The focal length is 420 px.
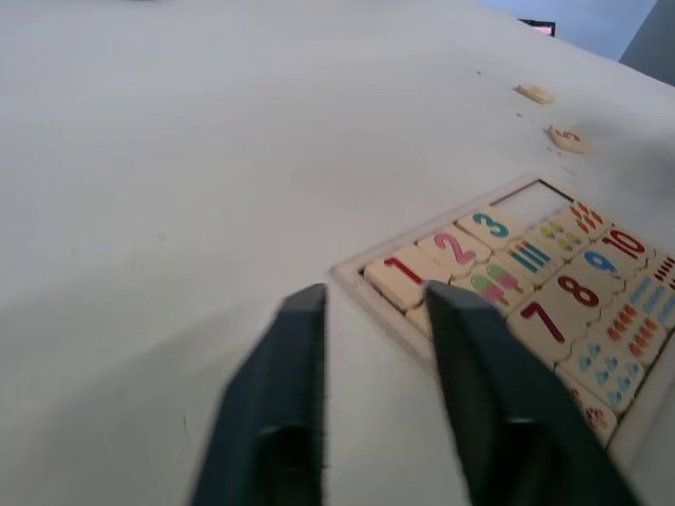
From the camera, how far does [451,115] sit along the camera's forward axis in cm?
34.7

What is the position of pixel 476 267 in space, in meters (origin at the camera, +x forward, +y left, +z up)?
(0.203, -0.068, -0.006)

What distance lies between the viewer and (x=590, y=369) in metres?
0.170

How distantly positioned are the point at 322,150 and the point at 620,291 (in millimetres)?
186

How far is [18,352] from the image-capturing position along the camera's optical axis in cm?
12.7

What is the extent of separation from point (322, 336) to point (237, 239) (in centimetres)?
11.6

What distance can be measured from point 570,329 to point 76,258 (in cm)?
21.1

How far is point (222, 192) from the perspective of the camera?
0.207 m

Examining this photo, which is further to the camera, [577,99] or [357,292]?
[577,99]

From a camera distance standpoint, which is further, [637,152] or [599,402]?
[637,152]

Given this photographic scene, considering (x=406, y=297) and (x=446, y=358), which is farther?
(x=406, y=297)

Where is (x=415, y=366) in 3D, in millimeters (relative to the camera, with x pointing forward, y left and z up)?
(156, -29, -42)

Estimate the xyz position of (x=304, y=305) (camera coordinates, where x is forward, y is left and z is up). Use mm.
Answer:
(86, 7, -11)

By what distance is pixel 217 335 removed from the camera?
0.147 metres

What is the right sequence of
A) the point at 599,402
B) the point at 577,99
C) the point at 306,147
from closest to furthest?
1. the point at 599,402
2. the point at 306,147
3. the point at 577,99

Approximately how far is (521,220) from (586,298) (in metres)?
0.063

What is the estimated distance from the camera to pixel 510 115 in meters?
0.377

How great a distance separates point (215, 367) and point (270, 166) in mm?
130

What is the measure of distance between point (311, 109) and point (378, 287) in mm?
174

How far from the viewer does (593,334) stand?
186 mm

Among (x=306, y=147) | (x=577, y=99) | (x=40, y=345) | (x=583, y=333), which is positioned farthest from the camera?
(x=577, y=99)

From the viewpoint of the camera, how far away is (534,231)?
239 millimetres

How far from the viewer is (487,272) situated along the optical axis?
0.202m
